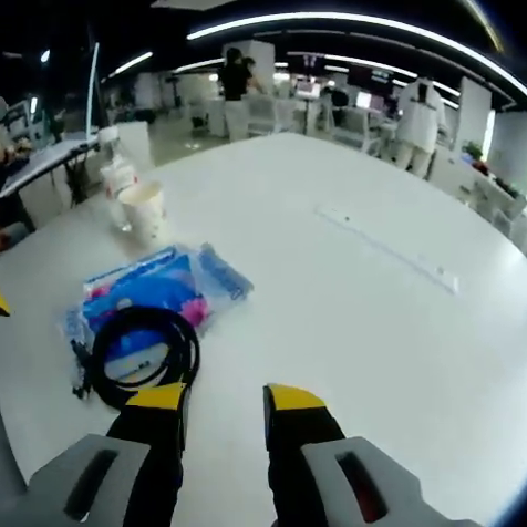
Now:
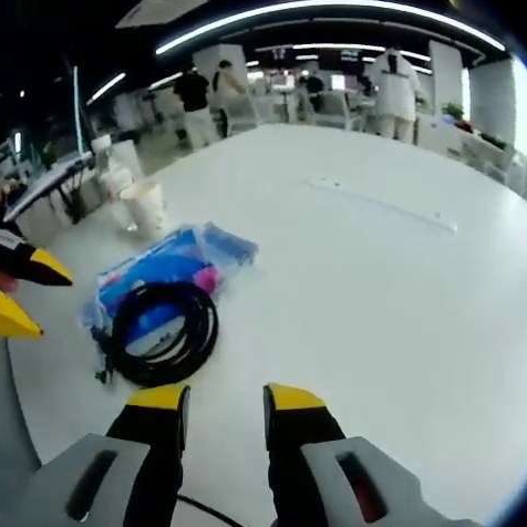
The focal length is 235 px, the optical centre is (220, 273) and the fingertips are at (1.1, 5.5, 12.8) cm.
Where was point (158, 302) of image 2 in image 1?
[142, 326]
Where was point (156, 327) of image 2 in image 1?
[138, 349]
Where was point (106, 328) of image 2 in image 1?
[87, 345]
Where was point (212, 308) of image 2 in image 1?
[194, 342]
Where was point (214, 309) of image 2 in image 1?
[196, 343]
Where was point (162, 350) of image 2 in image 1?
[139, 379]
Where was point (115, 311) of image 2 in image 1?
[98, 327]
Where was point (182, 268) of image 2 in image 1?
[171, 294]
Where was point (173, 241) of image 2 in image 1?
[166, 261]
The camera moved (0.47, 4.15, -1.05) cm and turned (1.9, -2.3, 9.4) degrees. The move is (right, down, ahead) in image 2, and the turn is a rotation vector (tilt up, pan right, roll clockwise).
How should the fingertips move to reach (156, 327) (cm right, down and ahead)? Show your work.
In image 1: (138, 349)
Lens distortion: too large to triangulate
Depth: about 22.3 cm
Right of the camera: about -6.3 cm
Down from the camera: about 5.3 cm
From the fingertips = (right, down, depth) - fingertips = (-6.3, 5.3, 22.3) - (1.1, 5.5, 12.8) = (-7.4, -0.2, 9.5) cm
Would closing now pinch that exact spot? no
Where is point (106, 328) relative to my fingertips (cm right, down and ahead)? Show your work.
In image 1: (87, 345)
Lens distortion: too large to triangulate
Depth: about 20.8 cm
Right of the camera: about -11.2 cm
Down from the camera: about 5.4 cm
From the fingertips = (right, down, depth) - fingertips = (-11.2, 5.4, 20.8) - (1.1, 5.5, 12.8) = (-12.3, -0.1, 8.0) cm
Would closing now pinch that exact spot? no
